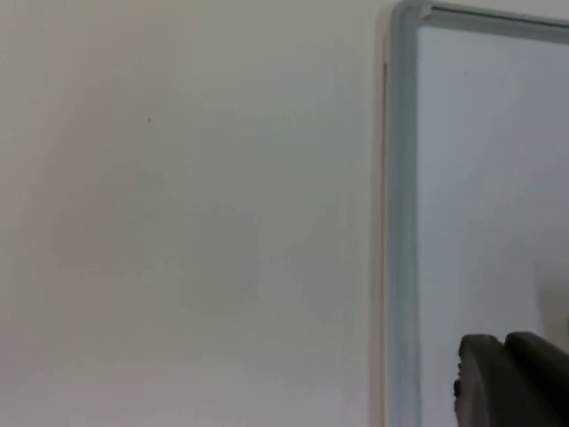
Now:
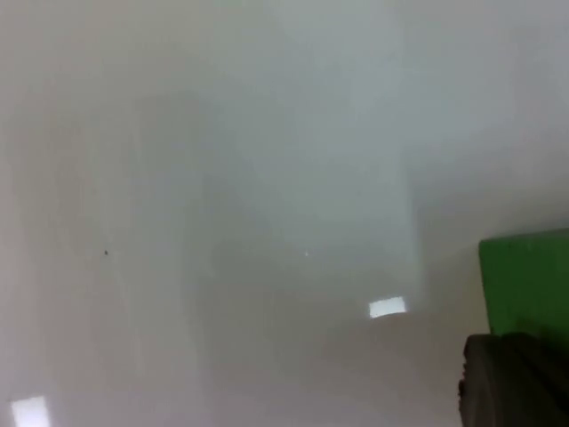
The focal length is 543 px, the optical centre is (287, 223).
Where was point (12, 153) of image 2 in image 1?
[499, 194]
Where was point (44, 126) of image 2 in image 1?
[515, 187]
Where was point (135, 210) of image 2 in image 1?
[546, 235]
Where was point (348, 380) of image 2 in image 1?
out of view
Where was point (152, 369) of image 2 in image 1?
[542, 309]
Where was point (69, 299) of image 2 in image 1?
[511, 264]
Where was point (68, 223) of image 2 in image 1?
[517, 231]
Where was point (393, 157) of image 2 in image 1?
out of view
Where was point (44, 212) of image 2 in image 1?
[507, 223]
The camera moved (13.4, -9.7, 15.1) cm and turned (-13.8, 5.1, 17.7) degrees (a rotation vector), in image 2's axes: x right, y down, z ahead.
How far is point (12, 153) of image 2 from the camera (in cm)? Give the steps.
Match in image 1: (499, 194)
Lens distortion: small
With the camera's turn undone = (499, 194) rotated by (13.8, -5.1, -17.7) degrees = (416, 5)
Parallax in x = 416 − 12 = 404 px
Pixels from centre = 416 − 287 = 129 px
Depth = (focal length × move right − pixels from centre × move ahead) / parallax = (543 × 13.4 − 129 × 15.1) / 404 = (7276.2 − 1947.9) / 404 = 5328.3 / 404 = 13.2 cm
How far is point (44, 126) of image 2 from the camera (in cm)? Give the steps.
Match in image 1: (515, 187)
Lens distortion: small
With the camera's turn undone = (515, 187) rotated by (13.8, -5.1, -17.7) degrees = (430, -8)
Parallax in x = 430 − 44 = 386 px
Pixels from centre = 430 − 287 = 143 px
Depth = (focal length × move right − pixels from centre × move ahead) / parallax = (543 × 13.4 − 143 × 15.1) / 386 = (7276.2 − 2159.3) / 386 = 5116.9 / 386 = 13.3 cm
